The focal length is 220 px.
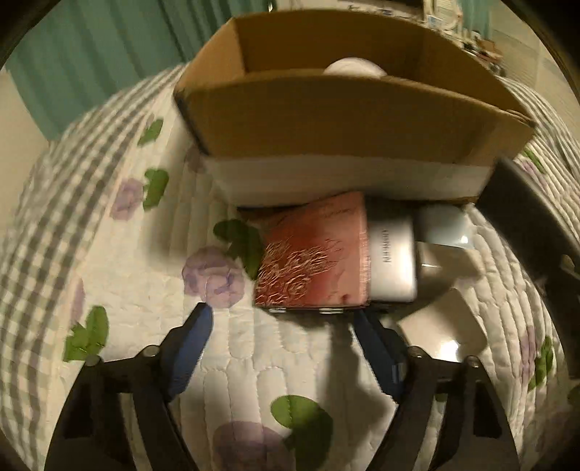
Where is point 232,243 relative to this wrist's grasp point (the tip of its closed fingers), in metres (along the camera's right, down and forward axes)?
(-0.034, -0.038, 0.023)

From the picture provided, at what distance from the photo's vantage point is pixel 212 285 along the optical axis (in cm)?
13.7

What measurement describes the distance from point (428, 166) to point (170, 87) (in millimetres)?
367

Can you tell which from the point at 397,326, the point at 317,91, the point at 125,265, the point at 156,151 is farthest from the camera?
the point at 156,151

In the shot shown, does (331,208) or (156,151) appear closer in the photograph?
(331,208)

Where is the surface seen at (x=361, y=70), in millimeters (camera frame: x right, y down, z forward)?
(36, -81, 72)

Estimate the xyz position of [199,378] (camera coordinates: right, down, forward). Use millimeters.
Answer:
(-45, 71, 102)

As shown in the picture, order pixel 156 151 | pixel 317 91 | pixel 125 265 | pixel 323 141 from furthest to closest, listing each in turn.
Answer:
1. pixel 156 151
2. pixel 125 265
3. pixel 323 141
4. pixel 317 91

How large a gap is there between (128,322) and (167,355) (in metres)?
0.065

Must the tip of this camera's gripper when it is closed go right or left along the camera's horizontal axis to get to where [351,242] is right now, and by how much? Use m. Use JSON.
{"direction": "right", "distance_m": 0.036}

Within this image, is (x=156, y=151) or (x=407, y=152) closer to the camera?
(x=407, y=152)

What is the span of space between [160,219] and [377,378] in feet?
0.576

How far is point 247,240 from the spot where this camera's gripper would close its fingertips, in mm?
52

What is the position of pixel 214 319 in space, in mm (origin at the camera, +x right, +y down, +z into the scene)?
(-40, 42, 124)

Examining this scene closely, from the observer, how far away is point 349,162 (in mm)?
101

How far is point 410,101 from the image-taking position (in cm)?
6.4

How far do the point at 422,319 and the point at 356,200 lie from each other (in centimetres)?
7.7

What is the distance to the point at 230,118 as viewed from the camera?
0.077 m

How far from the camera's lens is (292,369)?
10.6 cm

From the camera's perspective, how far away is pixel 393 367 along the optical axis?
2.56 inches

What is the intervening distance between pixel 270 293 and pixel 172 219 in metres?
0.097

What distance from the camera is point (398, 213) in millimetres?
123

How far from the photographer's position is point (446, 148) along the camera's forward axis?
84mm

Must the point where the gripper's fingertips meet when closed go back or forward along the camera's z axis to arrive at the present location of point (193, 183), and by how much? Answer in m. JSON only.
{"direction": "forward", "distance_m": 0.044}

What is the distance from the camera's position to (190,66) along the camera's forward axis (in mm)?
78

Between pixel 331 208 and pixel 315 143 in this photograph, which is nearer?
pixel 315 143

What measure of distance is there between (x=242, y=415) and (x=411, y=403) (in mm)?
83
